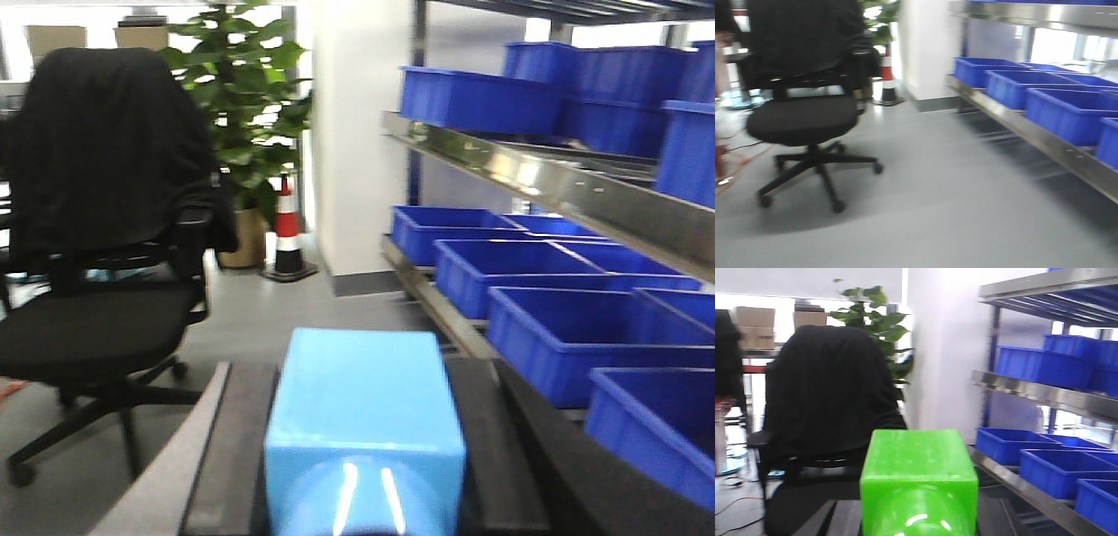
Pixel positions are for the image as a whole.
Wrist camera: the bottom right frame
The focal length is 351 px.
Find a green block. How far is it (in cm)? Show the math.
Pixel: (919, 474)
Opposite edges: (862, 519), (977, 518)
Size in the image = √((977 - 862)² + (519 - 518)²) = 115 px
Real size ≈ 2.8 cm
Depth = focal length × real size / size in the image = 351 × 2.8 / 115 = 8.5 cm
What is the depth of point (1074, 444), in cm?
242.3
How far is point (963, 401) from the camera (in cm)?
242.9
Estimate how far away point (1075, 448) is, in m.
2.160
